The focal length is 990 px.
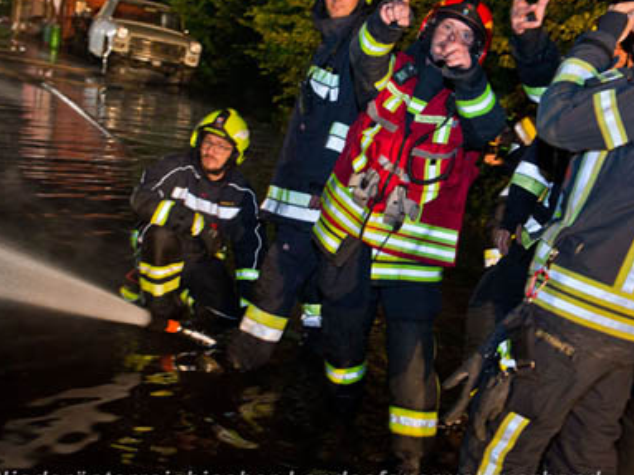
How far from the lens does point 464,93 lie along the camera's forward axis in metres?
3.74

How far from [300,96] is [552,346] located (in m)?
2.29

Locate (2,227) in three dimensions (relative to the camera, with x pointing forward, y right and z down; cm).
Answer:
(754, -237, -8)

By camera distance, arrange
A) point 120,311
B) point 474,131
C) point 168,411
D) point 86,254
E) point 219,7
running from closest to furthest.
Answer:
point 474,131 → point 168,411 → point 120,311 → point 86,254 → point 219,7

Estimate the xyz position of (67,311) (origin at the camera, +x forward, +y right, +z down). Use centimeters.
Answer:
(586, -147, 44)

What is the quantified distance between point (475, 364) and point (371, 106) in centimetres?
129

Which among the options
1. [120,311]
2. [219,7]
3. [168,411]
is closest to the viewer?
[168,411]

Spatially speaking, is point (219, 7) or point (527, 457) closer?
point (527, 457)

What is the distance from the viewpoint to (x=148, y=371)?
16.5 ft

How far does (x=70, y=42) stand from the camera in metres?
33.0

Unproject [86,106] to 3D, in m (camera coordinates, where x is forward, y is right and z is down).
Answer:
(16.55, -3.82, -2.18)

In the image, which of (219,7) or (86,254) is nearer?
(86,254)

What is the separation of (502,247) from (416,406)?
0.85m

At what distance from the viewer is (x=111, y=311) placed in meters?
5.98

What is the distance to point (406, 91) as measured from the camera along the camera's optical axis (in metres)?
4.01

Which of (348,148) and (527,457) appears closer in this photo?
(527,457)

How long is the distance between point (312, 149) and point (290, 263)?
582 millimetres

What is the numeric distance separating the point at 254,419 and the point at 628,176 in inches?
89.4

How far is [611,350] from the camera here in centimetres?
300

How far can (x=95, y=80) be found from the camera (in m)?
22.1

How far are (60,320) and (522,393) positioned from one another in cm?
339

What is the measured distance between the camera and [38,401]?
447 centimetres

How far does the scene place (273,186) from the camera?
4.92 m
